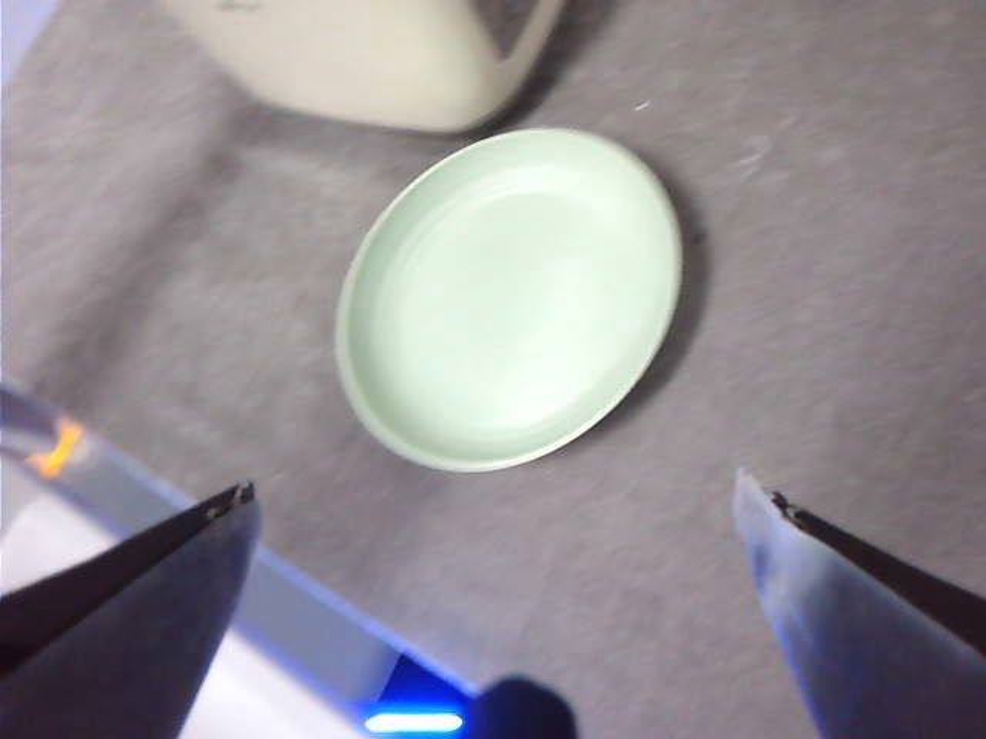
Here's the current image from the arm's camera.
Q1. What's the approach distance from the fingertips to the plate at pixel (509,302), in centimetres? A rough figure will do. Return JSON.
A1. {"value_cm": 26}

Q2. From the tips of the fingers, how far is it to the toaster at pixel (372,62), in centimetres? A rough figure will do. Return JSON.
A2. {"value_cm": 33}

